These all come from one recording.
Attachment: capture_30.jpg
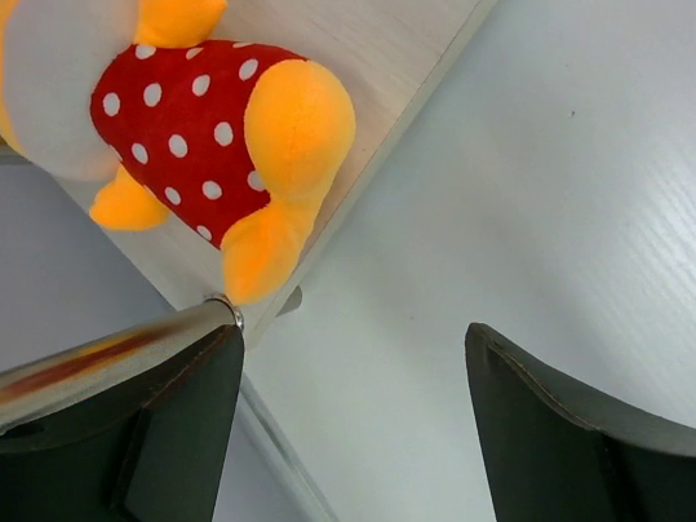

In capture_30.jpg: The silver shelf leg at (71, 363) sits 19 centimeters from the camera.
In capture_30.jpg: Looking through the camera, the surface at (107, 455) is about 7 centimeters away.
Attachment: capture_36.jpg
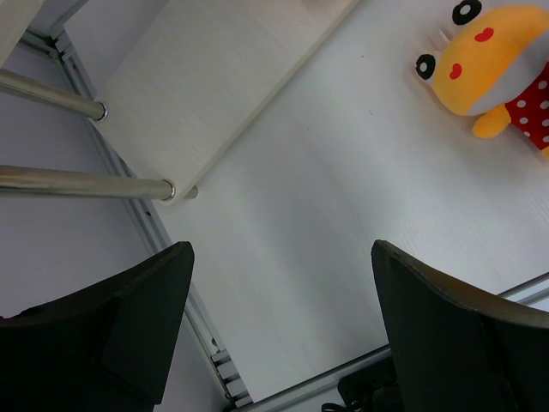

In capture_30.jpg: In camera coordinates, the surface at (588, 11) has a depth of 23 centimeters.
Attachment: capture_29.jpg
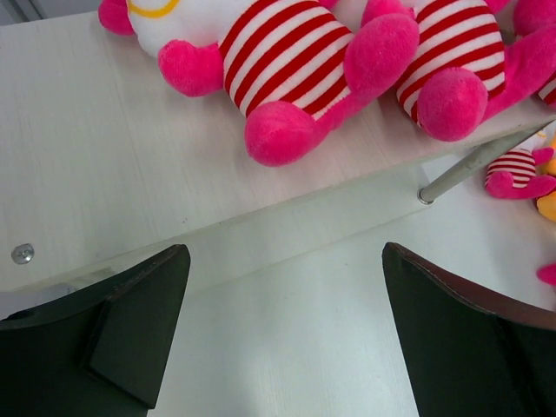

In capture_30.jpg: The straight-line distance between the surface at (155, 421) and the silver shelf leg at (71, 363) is 13 centimeters.
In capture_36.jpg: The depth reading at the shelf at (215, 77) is 43 centimeters.
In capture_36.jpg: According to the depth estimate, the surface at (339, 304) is 45 centimeters from the camera.
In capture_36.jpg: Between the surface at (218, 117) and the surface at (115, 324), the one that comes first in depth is the surface at (115, 324).
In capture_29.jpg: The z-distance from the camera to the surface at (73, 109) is 24 centimeters.
